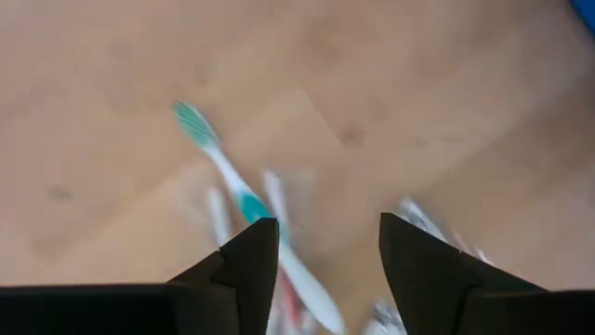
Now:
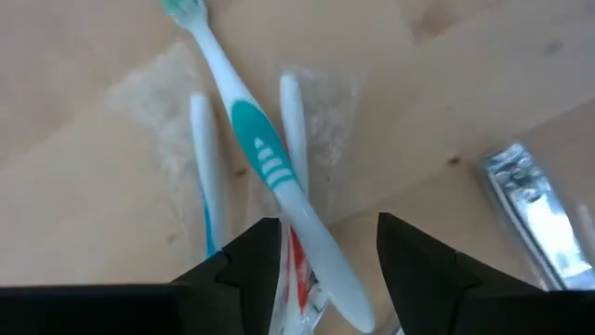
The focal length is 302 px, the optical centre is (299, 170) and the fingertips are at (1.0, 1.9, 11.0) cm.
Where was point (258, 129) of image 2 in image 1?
[254, 206]
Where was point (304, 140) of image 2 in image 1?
[285, 209]
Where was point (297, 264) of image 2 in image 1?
[290, 296]
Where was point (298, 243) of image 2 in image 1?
[289, 281]
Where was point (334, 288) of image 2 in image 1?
[314, 307]
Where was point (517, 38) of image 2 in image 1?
[399, 141]
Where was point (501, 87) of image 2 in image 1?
[397, 167]
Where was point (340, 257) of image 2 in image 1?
[315, 283]
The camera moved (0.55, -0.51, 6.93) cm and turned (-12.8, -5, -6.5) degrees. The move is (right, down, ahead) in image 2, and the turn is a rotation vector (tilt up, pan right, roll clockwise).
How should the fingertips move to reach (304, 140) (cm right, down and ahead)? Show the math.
In image 1: (285, 209)
Lens distortion: small
Without the rotation = (285, 209) rotated by (12.8, 5, 6.5) degrees = (311, 141)
Shift in x = 311 - 304 = 7 px, too small to triangulate
Depth ≈ 11.1 cm
Right of the camera = (x - centre x) · depth / focal length = (304 - 299) · 11.1 / 302 = 0.2 cm
Down from the camera = (y - centre y) · depth / focal length = (140 - 170) · 11.1 / 302 = -1.1 cm
Offset = (right, down, depth) - fingertips = (0.2, -1.1, 11.1) - (1.0, 1.9, 11.0) = (-0.8, -3.0, 0.1) cm
Between the fingers? no
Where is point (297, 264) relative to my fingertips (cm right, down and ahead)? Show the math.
In image 1: (290, 296)
Lens distortion: small
Without the rotation = (290, 296) rotated by (12.8, 5, 6.5) degrees = (307, 222)
Shift in y = 222 - 264 = -42 px
Pixels from centre = 222 - 170 = 52 px
Depth = (focal length · move down - pixels from centre · move ahead) / shift = (302 · (-0.51) - 52 · 6.93) / (-42) = (-154.02 - 360.36) / (-42) = -514.38 / (-42) = 12.2 cm
Right of the camera = (x - centre x) · depth / focal length = (297 - 299) · 12.2 / 302 = -0.1 cm
Down from the camera = (y - centre y) · depth / focal length = (264 - 170) · 12.2 / 302 = 3.8 cm
Offset = (right, down, depth) - fingertips = (-0.1, 3.8, 12.2) - (1.0, 1.9, 11.0) = (-1.1, 1.9, 1.2) cm
Between the fingers? no
